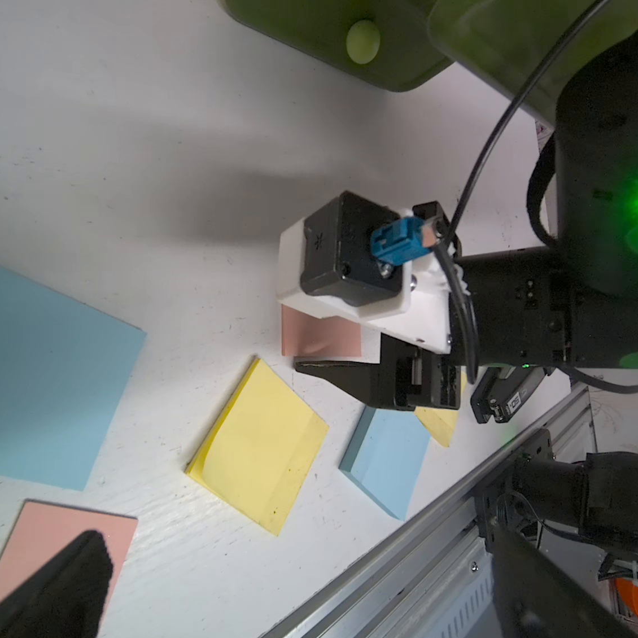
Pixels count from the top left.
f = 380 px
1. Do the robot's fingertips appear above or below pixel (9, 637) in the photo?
above
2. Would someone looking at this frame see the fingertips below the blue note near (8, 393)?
yes
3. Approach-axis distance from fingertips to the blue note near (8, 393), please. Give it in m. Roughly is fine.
0.07 m
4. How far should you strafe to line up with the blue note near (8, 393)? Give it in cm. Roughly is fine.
13 cm to the left
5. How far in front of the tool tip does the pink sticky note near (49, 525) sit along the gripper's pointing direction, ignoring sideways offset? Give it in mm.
54 mm
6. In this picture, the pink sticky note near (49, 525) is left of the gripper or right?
left
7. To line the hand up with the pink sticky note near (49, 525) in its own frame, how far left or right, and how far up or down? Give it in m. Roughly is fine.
0.12 m to the left, then 0.06 m down
